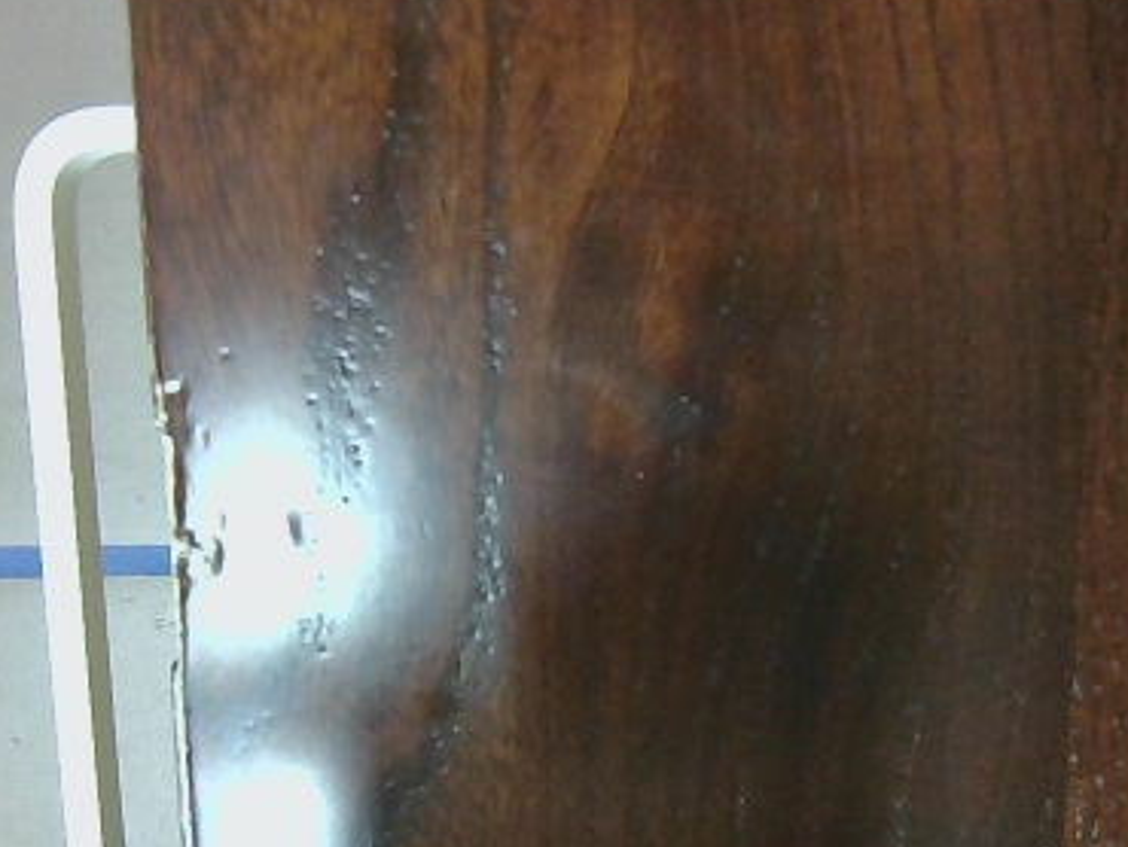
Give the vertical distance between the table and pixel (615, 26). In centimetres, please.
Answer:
It's 0.0 cm up.
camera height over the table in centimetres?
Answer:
It's 22.6 cm up.
